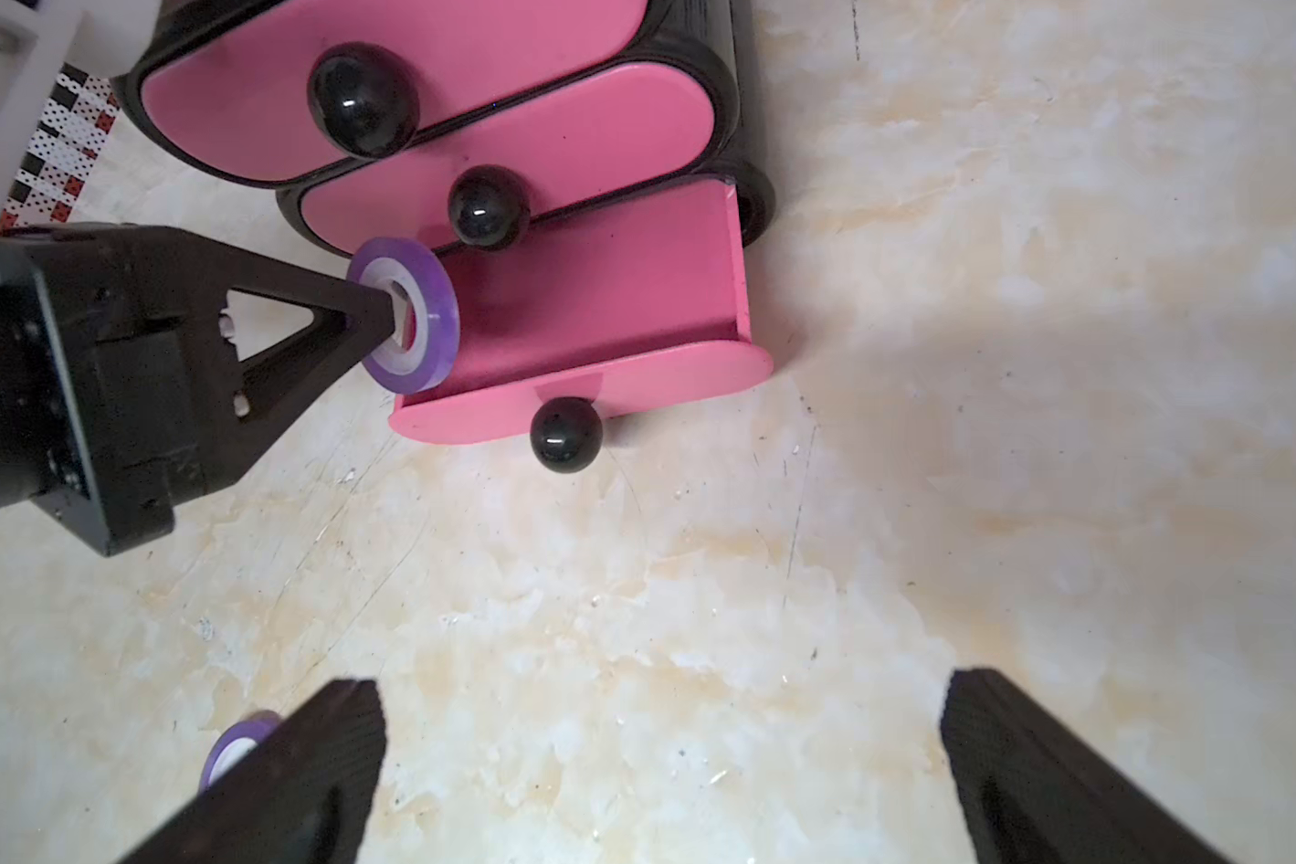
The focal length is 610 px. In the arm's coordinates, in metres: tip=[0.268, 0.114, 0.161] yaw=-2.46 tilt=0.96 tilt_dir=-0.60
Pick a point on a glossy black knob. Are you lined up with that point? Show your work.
Glossy black knob: at (360, 83)
Going straight down, the gripper lands at: (820, 704)
Error right in the image ≈ -0.088 m
Error up in the image ≈ 0.152 m
Image right, in the arm's axes = (cos(yaw), sin(yaw)) = (cos(-2.46), sin(-2.46)) = (-0.777, -0.630)
Image up, in the arm's axes = (-sin(yaw), cos(yaw)) = (0.630, -0.777)
Move = error right × image right + error up × image up = -0.088 × (-0.777, -0.630) + 0.152 × (0.630, -0.777) = (0.164, -0.063) m
Goal = tip + move = (0.268, 0.114) + (0.164, -0.063) = (0.432, 0.051) m
Distance to move = √(0.164² + (-0.063)²) = 0.176 m
Lined up (within 0.02 m)? 0.176 ≥ 0.02, so no
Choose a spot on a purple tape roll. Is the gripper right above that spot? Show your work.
Purple tape roll: at (396, 266)
Going straight down, the gripper lands at: (820, 704)
Error right in the image ≈ -0.121 m
Error up in the image ≈ 0.135 m
Image right, in the arm's axes = (cos(yaw), sin(yaw)) = (cos(-2.46), sin(-2.46)) = (-0.777, -0.630)
Image up, in the arm's axes = (-sin(yaw), cos(yaw)) = (0.630, -0.777)
Move = error right × image right + error up × image up = -0.121 × (-0.777, -0.630) + 0.135 × (0.630, -0.777) = (0.179, -0.029) m
Goal = tip + move = (0.268, 0.114) + (0.179, -0.029) = (0.447, 0.085) m
Distance to move = √(0.179² + (-0.029)²) = 0.181 m
Lined up (within 0.02 m)? 0.181 ≥ 0.02, so no
